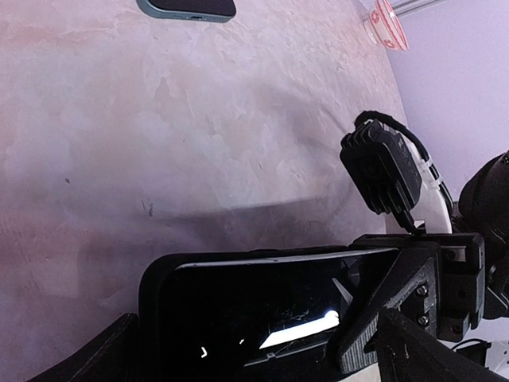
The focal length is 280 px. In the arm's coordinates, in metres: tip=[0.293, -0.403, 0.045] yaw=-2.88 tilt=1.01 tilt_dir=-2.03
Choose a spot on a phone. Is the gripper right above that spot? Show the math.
Phone: at (262, 306)
Going straight down, the gripper lands at: (249, 328)
Error right in the image ≈ 0.005 m
Error up in the image ≈ 0.008 m
Image right, in the arm's axes = (cos(yaw), sin(yaw)) = (cos(-2.88), sin(-2.88)) = (-0.966, -0.259)
Image up, in the arm's axes = (-sin(yaw), cos(yaw)) = (0.259, -0.966)
Move = error right · image right + error up · image up = 0.005 · (-0.966, -0.259) + 0.008 · (0.259, -0.966) = (-0.003, -0.009) m
Target = tip + move = (0.293, -0.403) + (-0.003, -0.009) = (0.290, -0.412) m
Length of the move = √((-0.003)² + (-0.009)²) = 0.009 m
Lined up (within 0.02 m)? 0.009 < 0.02, so yes
